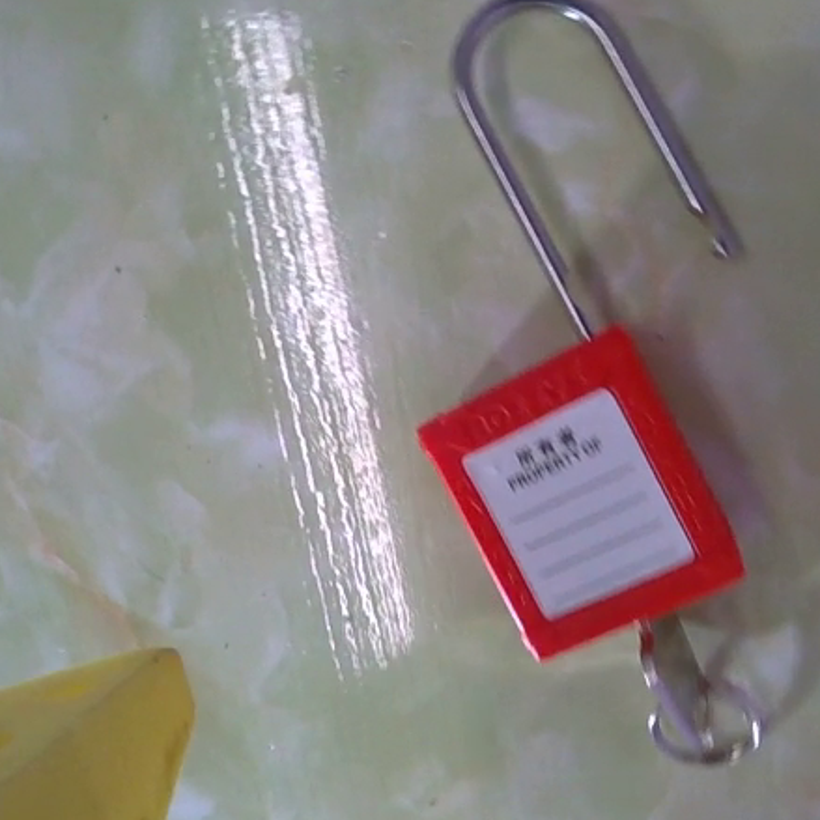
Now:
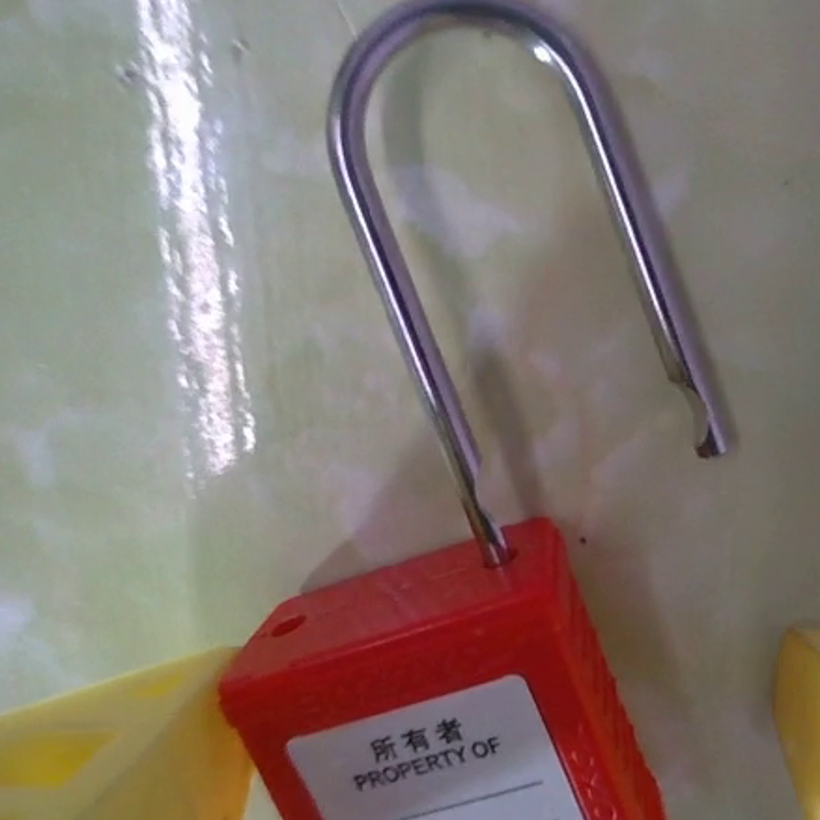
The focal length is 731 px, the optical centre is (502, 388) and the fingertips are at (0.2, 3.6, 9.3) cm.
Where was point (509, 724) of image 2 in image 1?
[605, 427]
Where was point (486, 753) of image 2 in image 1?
[592, 451]
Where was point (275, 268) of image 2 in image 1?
[437, 177]
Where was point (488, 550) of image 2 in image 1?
[580, 330]
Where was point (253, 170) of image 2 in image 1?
[420, 119]
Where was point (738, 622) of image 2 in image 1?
[776, 388]
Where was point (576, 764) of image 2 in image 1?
[652, 449]
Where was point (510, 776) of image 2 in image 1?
[610, 464]
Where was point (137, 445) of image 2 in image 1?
[354, 310]
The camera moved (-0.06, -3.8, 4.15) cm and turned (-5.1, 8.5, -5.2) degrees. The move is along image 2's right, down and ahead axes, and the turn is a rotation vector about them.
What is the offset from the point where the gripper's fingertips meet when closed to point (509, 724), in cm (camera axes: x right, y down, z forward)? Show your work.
Match in image 1: (605, 427)
Lens distortion: small
With the camera's turn undone = (605, 427) rotated by (5.1, -8.5, 5.2) degrees = (495, 366)
Shift in y = 366 - 724 = -358 px
Pixels from centre = 366 - 388 = -22 px
Depth = (focal length * move down - pixels from centre * move ahead) / shift = (731 * (-3.8) - (-22) * 4.15) / (-358) = (-2777.8 - (-91.3)) / (-358) = -2686.5 / (-358) = 7.5 cm
Right of the camera = (x - centre x) * depth / focal length = (509 - 502) * 7.5 / 731 = 0.1 cm
Down from the camera = (y - centre y) * depth / focal length = (724 - 388) * 7.5 / 731 = 3.4 cm
From the fingertips = (right, down, depth) - fingertips = (0.1, 3.4, 7.5) - (0.2, 3.6, 9.3) = (-0.1, -0.2, -1.8) cm
Would closing now pinch that exact spot? yes
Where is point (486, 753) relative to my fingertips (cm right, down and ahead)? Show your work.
Match in image 1: (592, 451)
Lens distortion: small
With the camera's turn undone = (592, 451) rotated by (5.1, -8.5, 5.2) degrees = (480, 388)
Shift in y = 388 - 753 = -365 px
Pixels from centre = 388 - 388 = 0 px
Depth = (focal length * move down - pixels from centre * move ahead) / shift = (731 * (-3.8) - 0 * 4.15) / (-365) = (-2777.8 - 0) / (-365) = -2777.8 / (-365) = 7.6 cm
Right of the camera = (x - centre x) * depth / focal length = (486 - 502) * 7.6 / 731 = -0.2 cm
Down from the camera = (y - centre y) * depth / focal length = (753 - 388) * 7.6 / 731 = 3.8 cm
From the fingertips = (right, down, depth) - fingertips = (-0.2, 3.8, 7.6) - (0.2, 3.6, 9.3) = (-0.4, 0.2, -1.7) cm
Would closing now pinch that exact spot? yes
